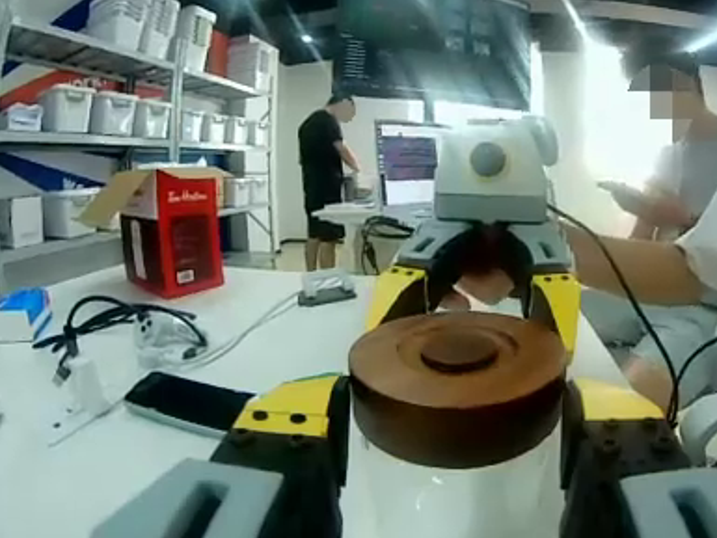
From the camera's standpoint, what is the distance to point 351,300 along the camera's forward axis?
753 millimetres

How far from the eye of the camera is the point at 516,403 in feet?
0.339

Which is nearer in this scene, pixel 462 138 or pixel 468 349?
pixel 468 349

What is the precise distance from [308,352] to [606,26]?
14.601ft

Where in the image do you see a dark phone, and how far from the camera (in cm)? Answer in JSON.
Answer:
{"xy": [189, 399], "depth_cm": 38.9}

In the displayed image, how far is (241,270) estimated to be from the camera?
3.276 ft

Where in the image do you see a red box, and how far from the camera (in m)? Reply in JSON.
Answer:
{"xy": [175, 228], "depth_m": 0.759}

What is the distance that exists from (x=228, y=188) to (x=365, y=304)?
2729mm

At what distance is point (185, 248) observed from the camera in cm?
78.5

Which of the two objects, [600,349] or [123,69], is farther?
[123,69]

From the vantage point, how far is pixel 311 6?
11.764 feet

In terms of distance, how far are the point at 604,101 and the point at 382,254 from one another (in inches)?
159.64

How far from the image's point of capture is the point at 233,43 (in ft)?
11.640

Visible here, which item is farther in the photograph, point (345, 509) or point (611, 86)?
point (611, 86)

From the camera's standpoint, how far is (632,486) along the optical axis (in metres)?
0.053

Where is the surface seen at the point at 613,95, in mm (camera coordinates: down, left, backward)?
(-1899, -2777, -3387)

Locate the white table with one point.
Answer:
(4,470)

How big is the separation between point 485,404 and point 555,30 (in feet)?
15.007

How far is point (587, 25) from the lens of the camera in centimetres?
304.2

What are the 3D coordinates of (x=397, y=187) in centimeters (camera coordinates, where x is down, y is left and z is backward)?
(-20.7, -9.7, -98.0)

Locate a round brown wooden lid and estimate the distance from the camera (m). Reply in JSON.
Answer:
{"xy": [460, 386], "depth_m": 0.113}
